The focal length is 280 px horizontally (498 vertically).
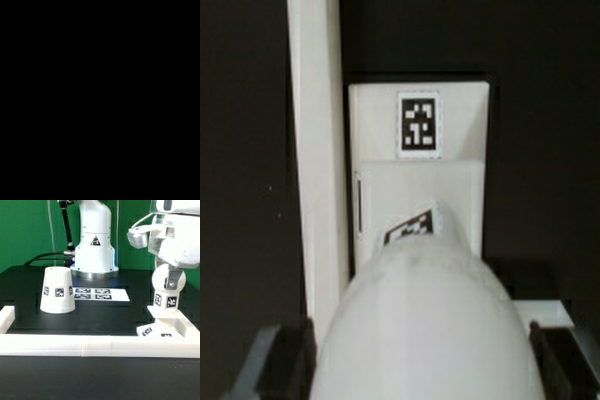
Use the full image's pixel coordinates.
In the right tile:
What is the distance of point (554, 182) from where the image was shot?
0.621 feet

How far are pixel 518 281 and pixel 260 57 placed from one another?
7.64 inches

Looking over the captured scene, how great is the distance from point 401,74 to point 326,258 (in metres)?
0.080

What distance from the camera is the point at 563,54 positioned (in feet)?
0.578

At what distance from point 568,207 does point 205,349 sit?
0.894ft

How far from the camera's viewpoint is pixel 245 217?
7.83 inches

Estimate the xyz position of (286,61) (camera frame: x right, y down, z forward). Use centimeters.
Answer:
(-7.4, -4.9, 18.1)

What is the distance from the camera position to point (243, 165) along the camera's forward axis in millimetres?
193

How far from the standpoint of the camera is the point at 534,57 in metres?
0.177

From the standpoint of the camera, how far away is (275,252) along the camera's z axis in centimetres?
20.3

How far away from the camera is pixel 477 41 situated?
0.578 ft

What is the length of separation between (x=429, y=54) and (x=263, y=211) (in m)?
0.129

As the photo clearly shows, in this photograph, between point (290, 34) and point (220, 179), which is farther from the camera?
point (220, 179)

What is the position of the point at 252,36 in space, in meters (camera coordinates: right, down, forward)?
(-0.095, -0.057, 0.179)

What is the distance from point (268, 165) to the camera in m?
0.192

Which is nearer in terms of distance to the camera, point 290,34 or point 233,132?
point 290,34

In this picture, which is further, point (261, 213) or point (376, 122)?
point (261, 213)
